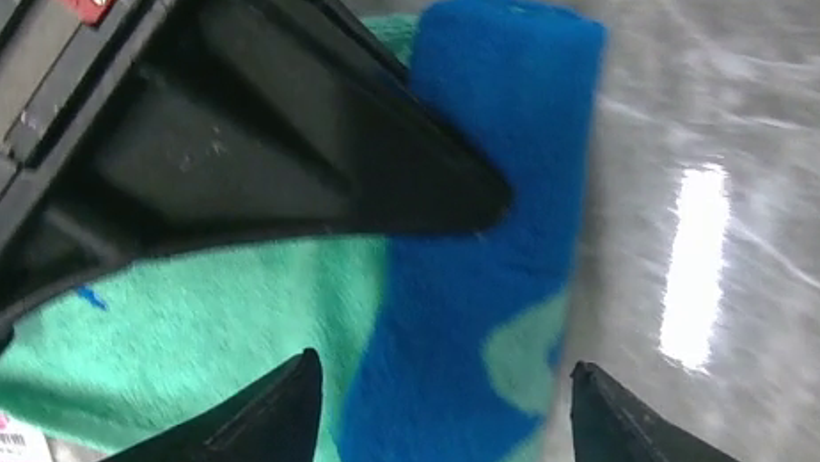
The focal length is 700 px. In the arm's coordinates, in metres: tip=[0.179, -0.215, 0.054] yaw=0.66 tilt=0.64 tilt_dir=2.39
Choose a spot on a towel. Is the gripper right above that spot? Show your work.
Towel: at (433, 334)
Spot straight below the gripper: (456, 346)
Offset right in the image ~ -0.006 m
Offset up in the image ~ 0.002 m
Image right, in the arm's axes = (cos(yaw), sin(yaw)) = (cos(0.66), sin(0.66)) = (0.790, 0.613)
Image up, in the arm's axes = (-sin(yaw), cos(yaw)) = (-0.613, 0.790)
Move = offset right * image right + offset up * image up = -0.006 * (0.790, 0.613) + 0.002 * (-0.613, 0.790) = (-0.006, -0.002) m
Target = tip + move = (0.179, -0.215) + (-0.006, -0.002) = (0.173, -0.217) m
Length of the move = sqrt((-0.006)**2 + (-0.002)**2) = 0.006 m
Lined up (within 0.02 m)? 0.006 < 0.02, so yes
